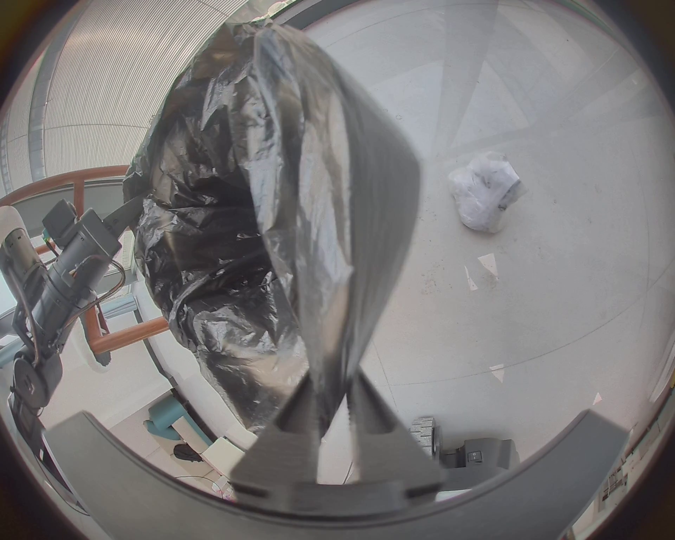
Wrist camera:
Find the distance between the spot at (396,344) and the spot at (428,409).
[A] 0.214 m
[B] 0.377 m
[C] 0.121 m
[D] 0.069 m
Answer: A
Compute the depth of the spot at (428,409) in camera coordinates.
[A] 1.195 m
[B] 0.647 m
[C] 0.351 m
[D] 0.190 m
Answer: C
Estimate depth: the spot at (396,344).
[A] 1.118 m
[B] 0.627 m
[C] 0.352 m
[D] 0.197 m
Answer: C
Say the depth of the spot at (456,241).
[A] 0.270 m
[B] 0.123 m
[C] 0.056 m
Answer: A
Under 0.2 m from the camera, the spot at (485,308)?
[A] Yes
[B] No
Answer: B
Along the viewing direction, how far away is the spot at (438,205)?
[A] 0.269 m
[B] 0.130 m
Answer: A
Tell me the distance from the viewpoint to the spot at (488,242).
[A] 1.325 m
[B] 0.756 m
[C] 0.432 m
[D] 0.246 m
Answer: D
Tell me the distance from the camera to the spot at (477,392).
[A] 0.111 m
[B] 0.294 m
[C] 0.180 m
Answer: B
